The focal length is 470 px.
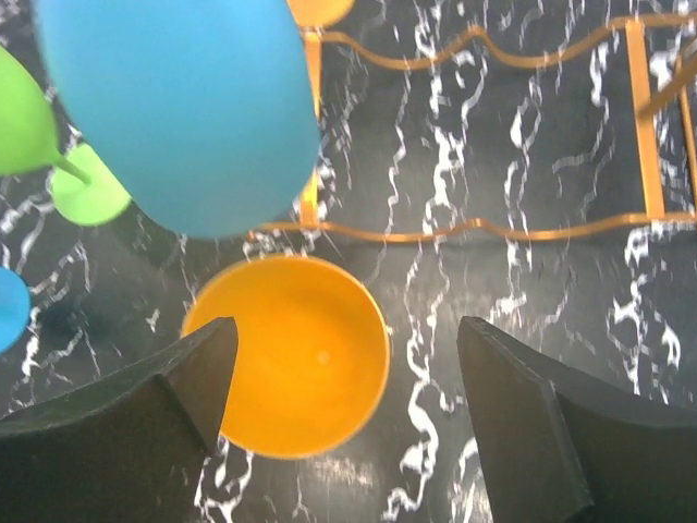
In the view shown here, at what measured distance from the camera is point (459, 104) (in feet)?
1.26

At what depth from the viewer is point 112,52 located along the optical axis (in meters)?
0.12

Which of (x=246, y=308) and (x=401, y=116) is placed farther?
(x=401, y=116)

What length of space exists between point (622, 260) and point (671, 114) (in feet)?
0.42

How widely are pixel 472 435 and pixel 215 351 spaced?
0.850 ft

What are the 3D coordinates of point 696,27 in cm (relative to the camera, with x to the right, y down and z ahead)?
(28.4, -19.1, 38.1)

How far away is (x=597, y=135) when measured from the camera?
0.37 meters

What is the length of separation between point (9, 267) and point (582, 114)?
483 mm

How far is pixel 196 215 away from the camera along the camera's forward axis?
0.565 ft

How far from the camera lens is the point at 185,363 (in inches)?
4.05

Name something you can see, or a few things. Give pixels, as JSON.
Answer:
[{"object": "upright orange glass", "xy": [286, 354]}]

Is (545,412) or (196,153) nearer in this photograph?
(545,412)

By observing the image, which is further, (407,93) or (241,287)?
(407,93)

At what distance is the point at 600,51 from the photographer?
384mm

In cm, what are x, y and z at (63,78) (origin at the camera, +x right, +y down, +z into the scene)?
(-8.1, -5.2, 13.4)

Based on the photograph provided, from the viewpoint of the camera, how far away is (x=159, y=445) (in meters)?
0.09

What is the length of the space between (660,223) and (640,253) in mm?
28

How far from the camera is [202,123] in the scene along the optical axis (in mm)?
133
